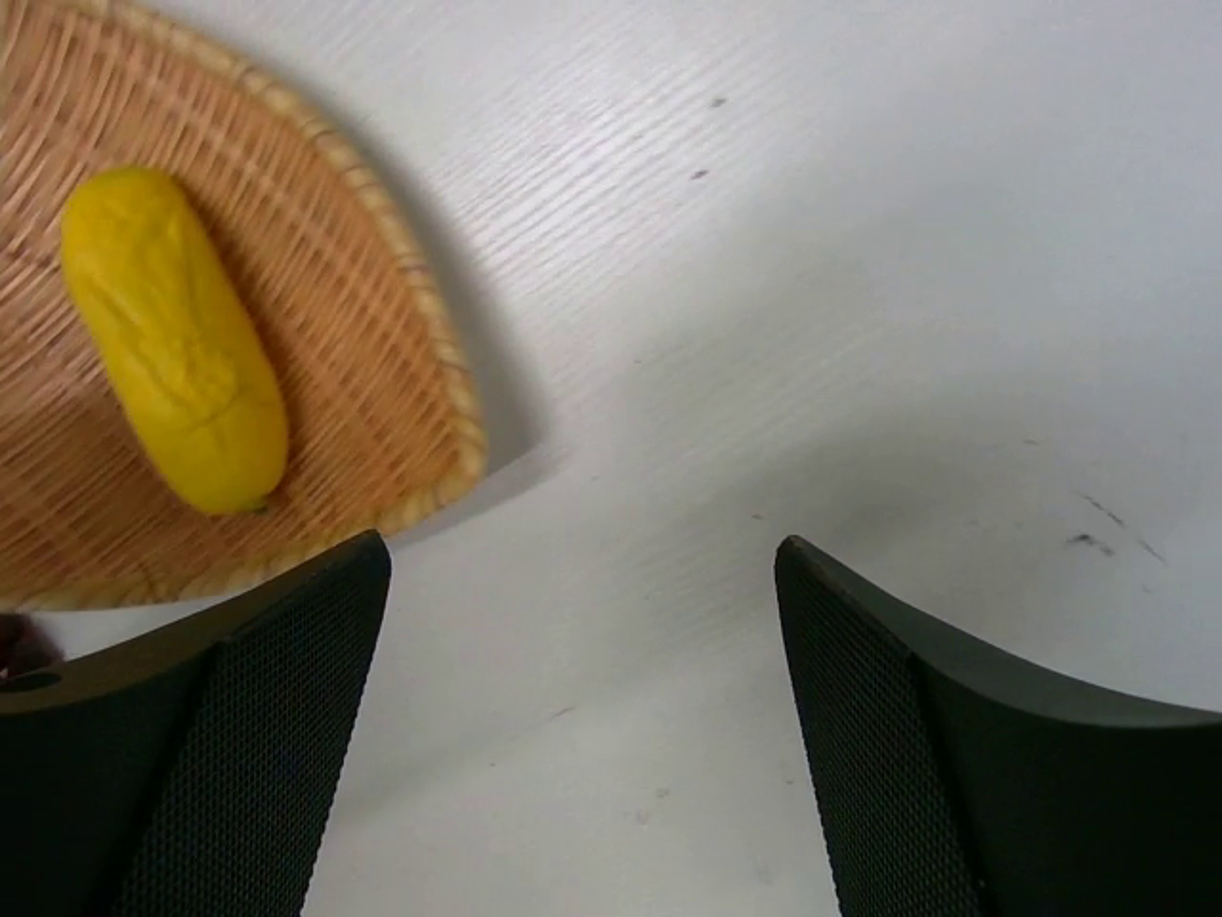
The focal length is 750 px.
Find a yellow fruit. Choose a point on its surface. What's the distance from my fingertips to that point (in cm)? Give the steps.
Where the fingertips would meet: pixel (580, 552), depth ≈ 14.9 cm
Yellow fruit: pixel (178, 365), depth ≈ 24.7 cm
Ahead = object depth − fingertip depth = 24.7 − 14.9 = 9.8 cm
Right of the fingertips ≈ -13.8 cm
Down from the fingertips ≈ -5.1 cm
Total distance = √(ahead² + right² + down²) = √(9.8² + (-13.8)² + (-5.1)²) = 17.7 cm
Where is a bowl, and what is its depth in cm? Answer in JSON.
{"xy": [365, 335], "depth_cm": 26.4}
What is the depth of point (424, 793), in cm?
32.2
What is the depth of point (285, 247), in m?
0.269
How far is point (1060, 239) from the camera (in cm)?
22.5
